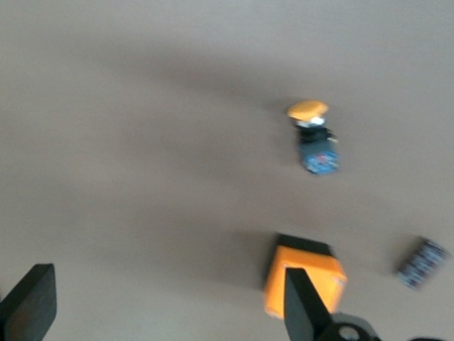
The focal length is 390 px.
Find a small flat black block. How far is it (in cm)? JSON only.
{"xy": [422, 262], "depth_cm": 49.1}
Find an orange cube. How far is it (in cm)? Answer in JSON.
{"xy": [324, 279], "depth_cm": 44.9}
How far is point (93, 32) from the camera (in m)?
0.443
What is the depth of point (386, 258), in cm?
50.5
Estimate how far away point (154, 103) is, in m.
0.463
